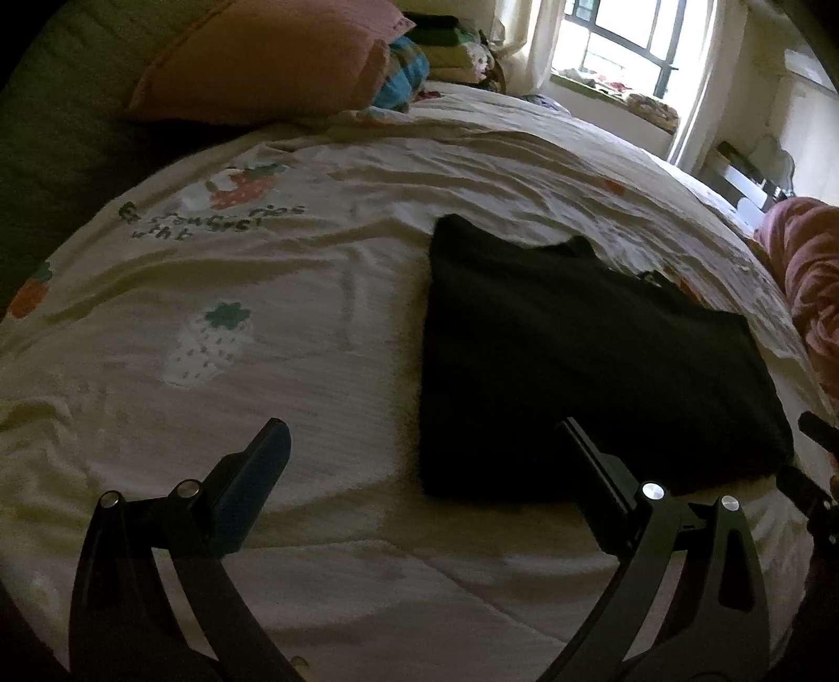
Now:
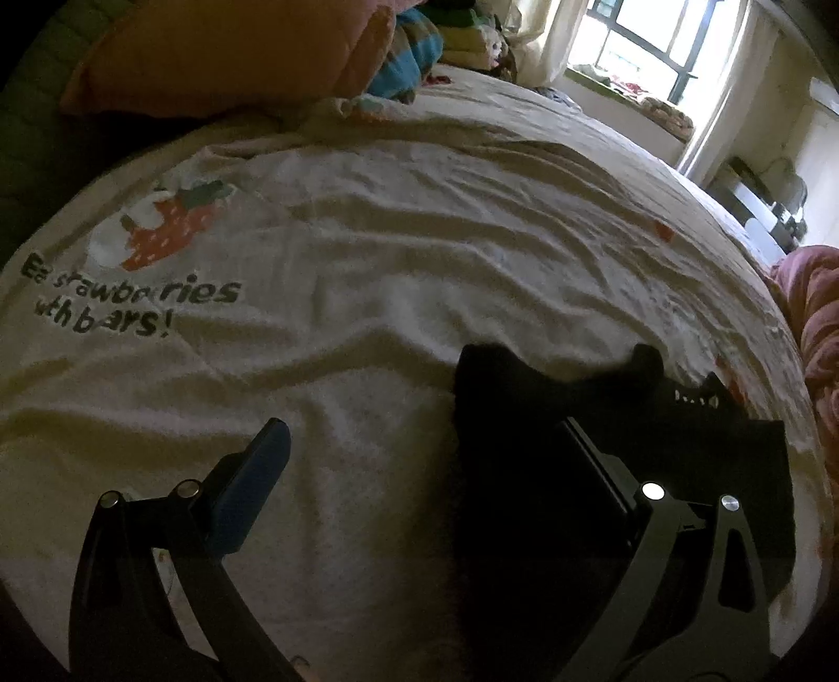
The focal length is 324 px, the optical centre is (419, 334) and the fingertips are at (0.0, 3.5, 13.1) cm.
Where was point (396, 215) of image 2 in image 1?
[399, 174]
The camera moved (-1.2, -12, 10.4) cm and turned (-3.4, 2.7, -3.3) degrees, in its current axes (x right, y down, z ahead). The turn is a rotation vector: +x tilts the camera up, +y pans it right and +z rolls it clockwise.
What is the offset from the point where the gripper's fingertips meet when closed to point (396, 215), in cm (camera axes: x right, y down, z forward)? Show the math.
Match in image 1: (399, 174)
Lens distortion: too large to triangulate
Depth by eye: about 23.6 cm
Right of the camera: about -1.7 cm
Down from the camera: about -9.1 cm
From the fingertips = (right, down, depth) - fingertips = (-1.7, -9.1, 23.6) - (0.0, 3.5, 13.1) = (-1.7, -12.6, 10.5) cm
Would the fingertips close on that exact spot? no
